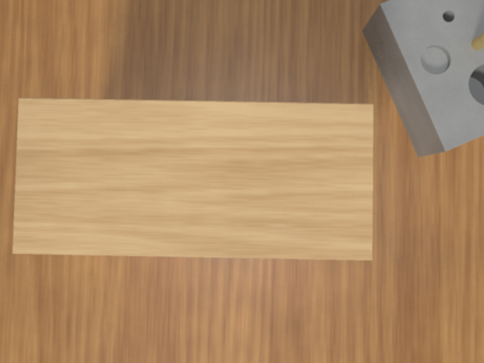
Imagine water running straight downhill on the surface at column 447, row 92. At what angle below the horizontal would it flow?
0 deg.
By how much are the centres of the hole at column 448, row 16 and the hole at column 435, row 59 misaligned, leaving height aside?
2.8 centimetres.
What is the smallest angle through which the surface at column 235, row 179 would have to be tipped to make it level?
0 deg.
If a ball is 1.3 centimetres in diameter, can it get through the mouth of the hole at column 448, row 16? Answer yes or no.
No.
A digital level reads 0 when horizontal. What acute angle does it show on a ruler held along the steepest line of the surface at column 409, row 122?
90 deg.
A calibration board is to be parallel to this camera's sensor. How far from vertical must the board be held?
88 deg.
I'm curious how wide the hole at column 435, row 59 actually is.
1.8 centimetres.
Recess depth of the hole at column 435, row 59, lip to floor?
0.4 centimetres.
